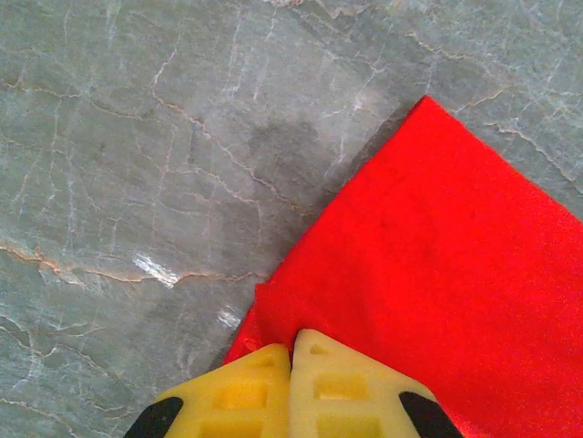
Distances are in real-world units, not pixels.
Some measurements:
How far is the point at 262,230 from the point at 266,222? about 4 millimetres
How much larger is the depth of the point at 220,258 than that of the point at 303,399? about 93 millimetres
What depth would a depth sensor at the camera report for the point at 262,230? about 153 millimetres
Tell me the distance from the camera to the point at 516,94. about 144 millimetres
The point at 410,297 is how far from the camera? about 155 millimetres
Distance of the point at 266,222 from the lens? about 152 millimetres
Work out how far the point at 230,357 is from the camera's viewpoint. about 161 millimetres
